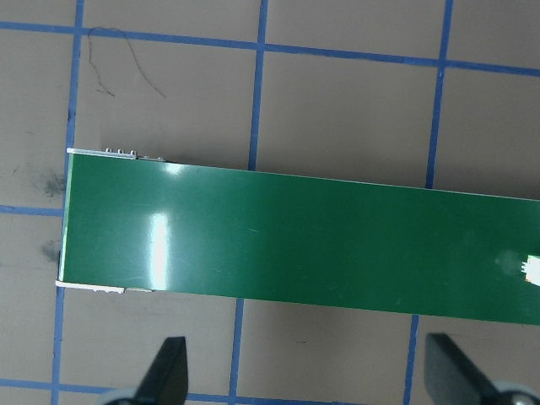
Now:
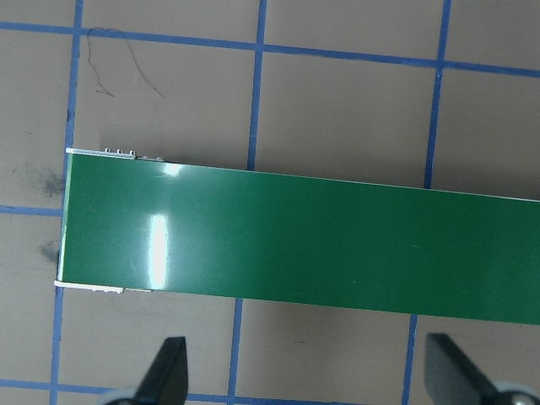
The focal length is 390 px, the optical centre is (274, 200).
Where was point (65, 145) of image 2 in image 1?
[66, 145]
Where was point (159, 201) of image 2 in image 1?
[159, 201]
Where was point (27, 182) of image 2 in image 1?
[28, 182]
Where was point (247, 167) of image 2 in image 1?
[248, 167]
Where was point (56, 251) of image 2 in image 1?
[57, 251]
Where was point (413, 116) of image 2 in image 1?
[414, 116]
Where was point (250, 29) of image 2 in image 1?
[251, 28]
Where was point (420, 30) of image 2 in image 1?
[422, 30]
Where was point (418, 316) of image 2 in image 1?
[420, 317]
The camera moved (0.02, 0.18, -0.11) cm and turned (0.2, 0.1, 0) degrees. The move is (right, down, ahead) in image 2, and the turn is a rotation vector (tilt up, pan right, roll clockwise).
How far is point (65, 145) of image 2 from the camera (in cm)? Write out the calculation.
Same point in image 1: (66, 145)
Lens distortion: small
Without the rotation = (66, 145) rotated by (-0.2, -0.1, 0) degrees = (65, 146)
Parallax in y = 146 - 145 = 1 px, too small to triangulate
Depth by eye ≈ 51.5 cm
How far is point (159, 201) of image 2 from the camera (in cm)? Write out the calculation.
Same point in image 1: (159, 201)
Lens distortion: small
Without the rotation = (159, 201) rotated by (-0.2, -0.1, 0) degrees = (158, 202)
Parallax in x = 158 - 159 = -1 px, too small to triangulate
Depth by eye ≈ 45.0 cm
